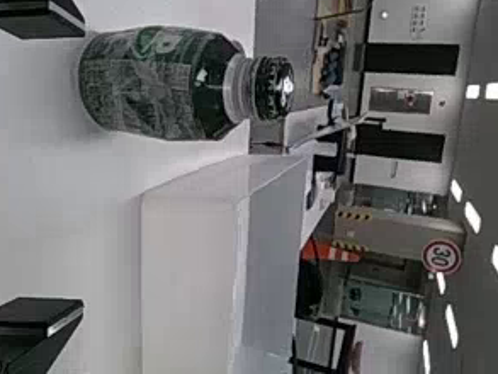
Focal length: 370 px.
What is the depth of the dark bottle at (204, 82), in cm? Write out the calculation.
Physical size ~ 13.0 cm
Endpoints: (80, 82), (291, 82)
Apparent size = 291 - 80 = 211 px
Distance = focal length * physical size / apparent size = 370 * 13.0 / 211 = 22.8 cm
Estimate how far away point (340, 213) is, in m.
8.392
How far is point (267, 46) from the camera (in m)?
3.332
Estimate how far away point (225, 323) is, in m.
0.303
